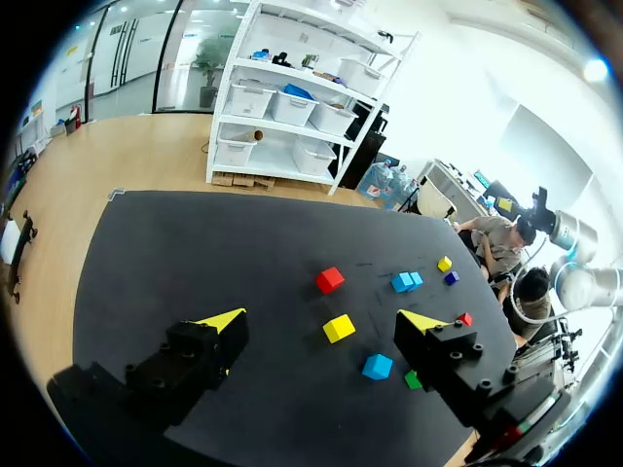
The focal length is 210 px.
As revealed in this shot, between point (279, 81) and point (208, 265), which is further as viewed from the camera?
point (279, 81)

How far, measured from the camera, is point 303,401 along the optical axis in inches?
7.96

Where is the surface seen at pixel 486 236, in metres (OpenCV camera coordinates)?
(1.334, -0.008, 1.258)

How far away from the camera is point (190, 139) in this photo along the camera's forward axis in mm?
1702

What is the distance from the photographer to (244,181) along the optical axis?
1533mm

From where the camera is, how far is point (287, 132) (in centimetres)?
177.0

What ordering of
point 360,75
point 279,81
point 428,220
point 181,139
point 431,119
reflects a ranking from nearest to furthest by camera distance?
point 428,220, point 360,75, point 279,81, point 181,139, point 431,119

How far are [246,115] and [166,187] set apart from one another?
2.674 ft

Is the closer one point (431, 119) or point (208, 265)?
point (208, 265)

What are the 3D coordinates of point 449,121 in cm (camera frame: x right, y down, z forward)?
(174.7, -159.1, 204.9)

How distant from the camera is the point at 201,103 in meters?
2.149

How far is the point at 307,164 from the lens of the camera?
165.8 centimetres

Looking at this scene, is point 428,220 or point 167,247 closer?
point 167,247

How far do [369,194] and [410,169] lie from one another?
3.146 ft

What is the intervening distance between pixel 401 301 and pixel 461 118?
3.047m

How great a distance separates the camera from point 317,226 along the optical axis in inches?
17.19

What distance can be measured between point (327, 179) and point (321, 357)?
1.728m

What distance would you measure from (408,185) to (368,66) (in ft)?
4.198

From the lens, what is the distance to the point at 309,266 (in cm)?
35.8

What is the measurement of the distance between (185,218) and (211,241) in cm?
7.4

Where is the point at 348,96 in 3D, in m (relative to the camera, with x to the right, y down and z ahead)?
(0.260, -1.352, 1.615)

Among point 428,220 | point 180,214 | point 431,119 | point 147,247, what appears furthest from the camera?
point 431,119

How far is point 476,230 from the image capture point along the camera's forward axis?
1.389 meters
